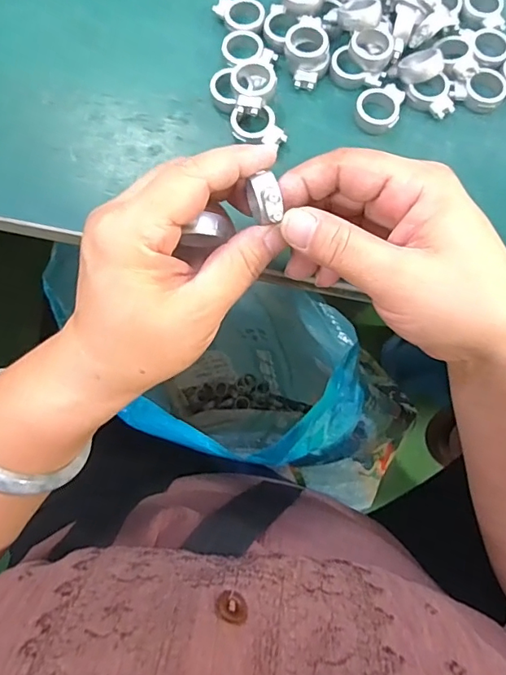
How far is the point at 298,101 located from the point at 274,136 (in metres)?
0.036

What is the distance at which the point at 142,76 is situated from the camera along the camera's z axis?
29.3 cm

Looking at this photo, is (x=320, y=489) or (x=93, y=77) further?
(x=320, y=489)

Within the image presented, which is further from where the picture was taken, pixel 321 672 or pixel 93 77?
pixel 93 77

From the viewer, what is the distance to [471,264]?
179 millimetres

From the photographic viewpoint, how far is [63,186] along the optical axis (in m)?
0.281

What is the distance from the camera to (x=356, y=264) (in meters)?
0.187

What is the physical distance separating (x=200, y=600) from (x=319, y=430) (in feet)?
0.629

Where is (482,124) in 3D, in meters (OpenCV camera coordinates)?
(0.138, -0.128, 0.272)

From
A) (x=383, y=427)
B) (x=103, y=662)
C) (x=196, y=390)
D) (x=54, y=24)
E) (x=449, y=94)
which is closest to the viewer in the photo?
(x=103, y=662)

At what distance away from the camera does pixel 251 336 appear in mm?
687

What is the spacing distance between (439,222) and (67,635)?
206 millimetres

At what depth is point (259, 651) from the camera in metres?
0.205

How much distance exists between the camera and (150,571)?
0.766ft

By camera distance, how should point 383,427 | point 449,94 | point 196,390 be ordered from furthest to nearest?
point 196,390 > point 383,427 > point 449,94

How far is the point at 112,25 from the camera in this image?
300 mm

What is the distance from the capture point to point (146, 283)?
19.2 cm

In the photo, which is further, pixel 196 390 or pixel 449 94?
pixel 196 390

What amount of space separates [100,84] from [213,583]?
0.279 metres

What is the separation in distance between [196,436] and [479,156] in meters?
0.272

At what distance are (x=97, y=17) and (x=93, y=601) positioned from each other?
326 mm

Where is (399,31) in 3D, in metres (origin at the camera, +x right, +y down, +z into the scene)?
(0.088, -0.184, 0.268)

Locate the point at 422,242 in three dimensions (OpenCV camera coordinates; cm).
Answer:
(6.7, -3.8, 18.5)
